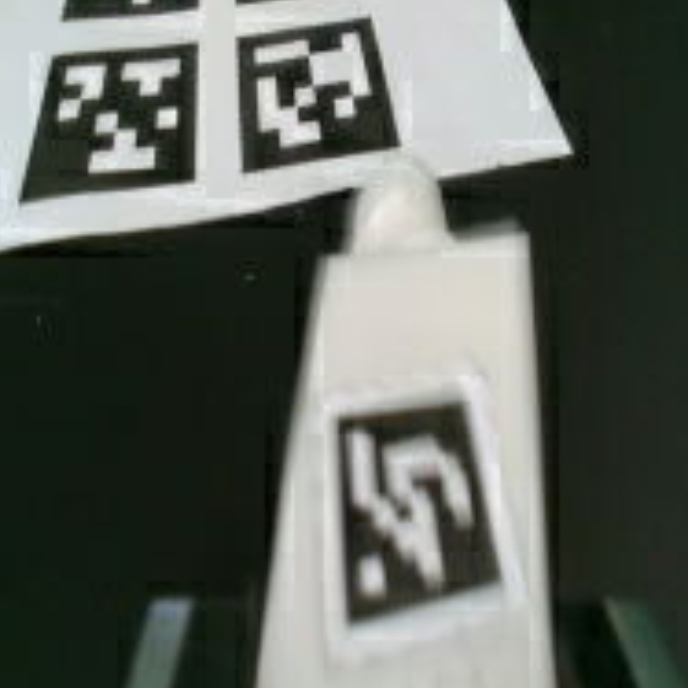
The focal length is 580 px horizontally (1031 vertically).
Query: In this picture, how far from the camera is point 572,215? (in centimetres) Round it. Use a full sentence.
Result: Point 572,215 has a depth from the camera of 16cm.
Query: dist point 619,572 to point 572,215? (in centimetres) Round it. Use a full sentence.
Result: Going straight from point 619,572 to point 572,215 covers 7cm.
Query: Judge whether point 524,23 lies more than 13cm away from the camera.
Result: yes
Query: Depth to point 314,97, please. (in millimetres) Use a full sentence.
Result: The range from the camera to point 314,97 is 187mm.
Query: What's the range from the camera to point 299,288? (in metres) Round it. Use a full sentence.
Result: Measured from the camera, point 299,288 is 0.15m away.
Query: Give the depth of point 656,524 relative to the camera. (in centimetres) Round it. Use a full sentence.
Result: Seen from the camera, point 656,524 lies at a depth of 12cm.
